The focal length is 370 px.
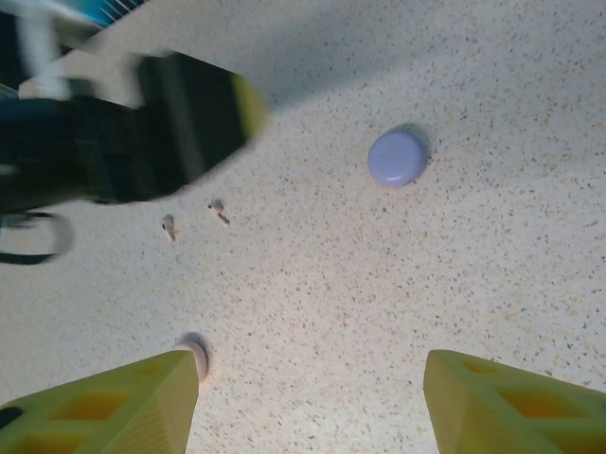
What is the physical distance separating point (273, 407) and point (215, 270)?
154 millimetres

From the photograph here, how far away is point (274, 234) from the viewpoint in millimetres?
382

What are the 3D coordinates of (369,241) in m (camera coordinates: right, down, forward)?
(0.058, 0.010, 0.331)

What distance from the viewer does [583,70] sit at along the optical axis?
274 mm

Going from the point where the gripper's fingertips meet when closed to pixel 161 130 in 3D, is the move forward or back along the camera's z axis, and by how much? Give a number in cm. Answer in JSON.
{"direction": "forward", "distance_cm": 8.1}

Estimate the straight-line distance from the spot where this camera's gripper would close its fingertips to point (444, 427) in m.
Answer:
0.03

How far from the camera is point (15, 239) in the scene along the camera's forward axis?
641 millimetres

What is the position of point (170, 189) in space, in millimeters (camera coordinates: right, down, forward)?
(-64, -20, 177)

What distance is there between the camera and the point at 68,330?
1.709 feet

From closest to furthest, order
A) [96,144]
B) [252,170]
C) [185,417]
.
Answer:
1. [185,417]
2. [96,144]
3. [252,170]

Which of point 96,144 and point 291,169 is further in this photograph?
point 291,169

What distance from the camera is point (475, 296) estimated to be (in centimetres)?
28.2

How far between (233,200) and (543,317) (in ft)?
1.01

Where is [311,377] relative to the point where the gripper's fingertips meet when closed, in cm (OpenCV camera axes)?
(0.5, 9.8, 24.1)

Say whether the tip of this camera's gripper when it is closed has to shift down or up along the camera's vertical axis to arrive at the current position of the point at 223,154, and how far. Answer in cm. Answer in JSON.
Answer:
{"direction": "up", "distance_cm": 7.2}

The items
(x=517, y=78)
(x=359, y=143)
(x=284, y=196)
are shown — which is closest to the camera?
(x=517, y=78)

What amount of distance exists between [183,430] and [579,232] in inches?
11.21

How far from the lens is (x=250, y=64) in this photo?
44.3 cm

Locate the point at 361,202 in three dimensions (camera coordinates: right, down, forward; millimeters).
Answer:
(52, -26, 342)

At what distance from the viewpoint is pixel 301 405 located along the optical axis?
33.3 centimetres

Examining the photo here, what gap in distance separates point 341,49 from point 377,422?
0.35 meters

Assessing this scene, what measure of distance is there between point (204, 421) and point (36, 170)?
12.12 inches

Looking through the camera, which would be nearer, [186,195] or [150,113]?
[150,113]

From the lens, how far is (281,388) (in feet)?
1.13

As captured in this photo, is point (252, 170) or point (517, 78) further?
point (252, 170)

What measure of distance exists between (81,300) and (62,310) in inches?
1.84

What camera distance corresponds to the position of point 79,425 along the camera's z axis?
0.06 m
